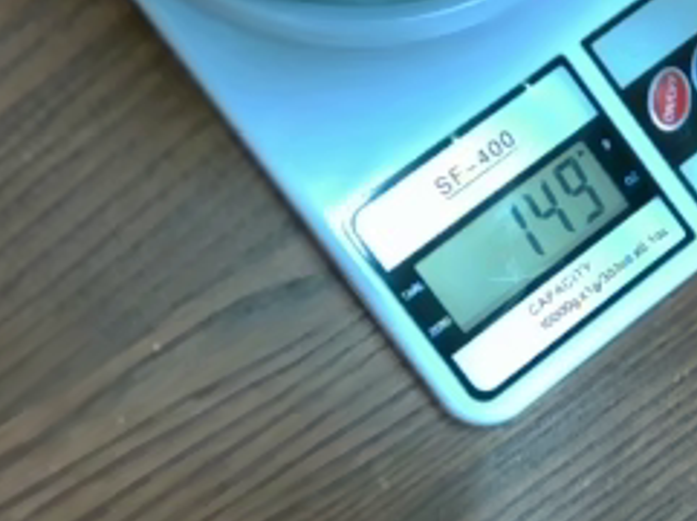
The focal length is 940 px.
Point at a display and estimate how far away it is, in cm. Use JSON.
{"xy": [553, 212], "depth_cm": 22.7}
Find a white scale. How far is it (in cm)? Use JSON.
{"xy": [527, 140], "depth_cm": 22.7}
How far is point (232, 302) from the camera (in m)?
0.234
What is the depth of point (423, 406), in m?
0.234
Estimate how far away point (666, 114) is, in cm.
23.4
